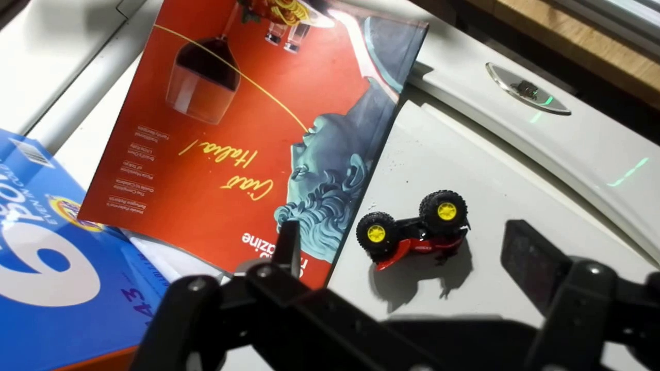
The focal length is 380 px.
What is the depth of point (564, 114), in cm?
37.0
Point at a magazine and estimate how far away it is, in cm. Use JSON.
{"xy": [258, 129], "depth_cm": 35.7}
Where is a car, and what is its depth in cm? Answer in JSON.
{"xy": [416, 234], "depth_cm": 28.9}
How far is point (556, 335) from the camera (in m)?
0.08
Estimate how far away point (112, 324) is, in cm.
24.6
